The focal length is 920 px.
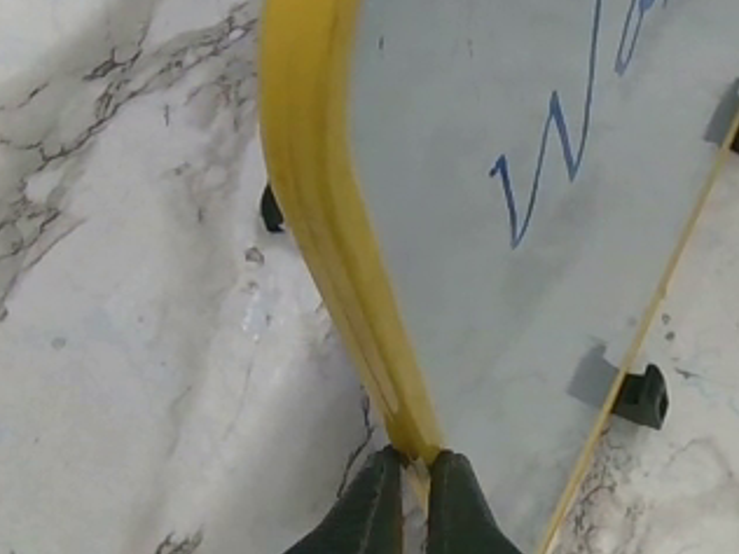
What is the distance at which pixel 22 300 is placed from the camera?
329mm

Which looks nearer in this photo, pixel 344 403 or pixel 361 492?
pixel 361 492

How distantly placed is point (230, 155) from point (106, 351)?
89 millimetres

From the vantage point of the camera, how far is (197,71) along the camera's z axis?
0.373 metres

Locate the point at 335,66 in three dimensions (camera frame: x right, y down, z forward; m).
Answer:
(-0.003, -0.019, 0.085)

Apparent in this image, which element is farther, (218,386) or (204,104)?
(204,104)

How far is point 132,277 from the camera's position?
0.339 m

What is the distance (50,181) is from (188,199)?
0.158 ft

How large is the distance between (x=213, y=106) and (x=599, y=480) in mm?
208

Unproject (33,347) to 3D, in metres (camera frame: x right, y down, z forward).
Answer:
(-0.114, 0.025, 0.324)

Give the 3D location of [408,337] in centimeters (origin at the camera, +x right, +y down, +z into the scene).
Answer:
(0.5, 0.8, 12.0)

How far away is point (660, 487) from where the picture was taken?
0.345m

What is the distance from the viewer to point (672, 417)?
0.357m

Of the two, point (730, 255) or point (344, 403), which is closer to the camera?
point (344, 403)

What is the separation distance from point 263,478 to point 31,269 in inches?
4.28

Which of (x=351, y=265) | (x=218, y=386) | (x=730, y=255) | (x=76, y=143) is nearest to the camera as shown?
(x=351, y=265)

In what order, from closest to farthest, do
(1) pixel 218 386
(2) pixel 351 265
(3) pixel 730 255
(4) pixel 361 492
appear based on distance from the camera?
(2) pixel 351 265 < (4) pixel 361 492 < (1) pixel 218 386 < (3) pixel 730 255

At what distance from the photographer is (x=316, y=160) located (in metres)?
0.090

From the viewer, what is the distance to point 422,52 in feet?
0.329

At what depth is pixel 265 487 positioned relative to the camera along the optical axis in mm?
320

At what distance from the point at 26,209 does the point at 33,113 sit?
1.51 inches

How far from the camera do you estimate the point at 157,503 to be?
0.312 metres

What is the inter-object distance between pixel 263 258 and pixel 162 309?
0.135ft
